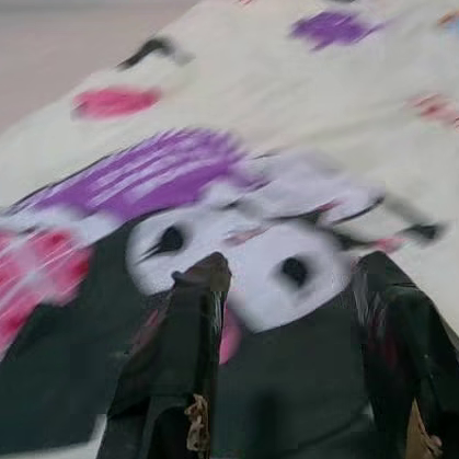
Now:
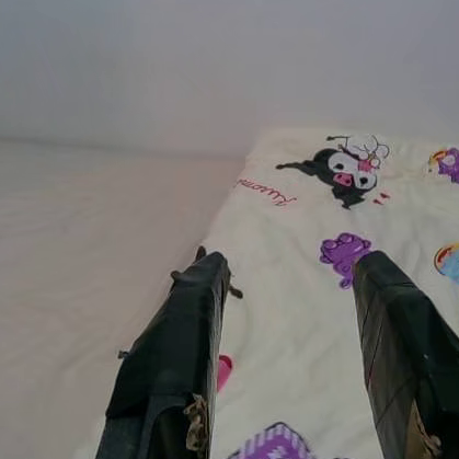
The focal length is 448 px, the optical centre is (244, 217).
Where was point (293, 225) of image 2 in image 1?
[264, 15]
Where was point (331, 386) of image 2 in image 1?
[281, 108]
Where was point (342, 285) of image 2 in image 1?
[315, 47]
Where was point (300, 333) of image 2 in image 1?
[252, 79]
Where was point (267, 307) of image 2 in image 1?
[216, 65]
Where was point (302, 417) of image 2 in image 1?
[234, 126]
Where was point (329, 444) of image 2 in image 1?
[264, 143]
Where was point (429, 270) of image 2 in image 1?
[430, 29]
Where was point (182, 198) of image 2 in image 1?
[148, 31]
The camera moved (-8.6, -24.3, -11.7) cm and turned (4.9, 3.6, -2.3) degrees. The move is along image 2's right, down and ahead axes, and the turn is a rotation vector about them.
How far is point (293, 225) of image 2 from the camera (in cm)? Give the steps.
Same point in image 1: (264, 15)
Lens distortion: small
With the camera's turn undone = (264, 15) rotated by (-4.9, -3.6, 2.3) degrees = (243, 60)
Parallax in y = 60 - 225 = -165 px
Pixels from centre = 60 - 217 = -157 px
Depth = (focal length * move down - pixels from centre * move ahead) / parallax = (448 * (-24.3) - (-157) * (-11.7)) / (-165) = (-10886.4 - 1836.9) / (-165) = -12723.3 / (-165) = 77.1 cm
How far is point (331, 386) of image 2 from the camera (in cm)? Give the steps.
Same point in image 1: (281, 108)
Lens distortion: small
With the camera's turn undone = (281, 108) rotated by (-4.9, -3.6, 2.3) degrees = (256, 149)
Parallax in y = 149 - 386 = -237 px
Pixels from centre = 149 - 217 = -68 px
Depth = (focal length * move down - pixels from centre * move ahead) / parallax = (448 * (-24.3) - (-68) * (-11.7)) / (-237) = (-10886.4 - 795.6) / (-237) = -11682 / (-237) = 49.3 cm
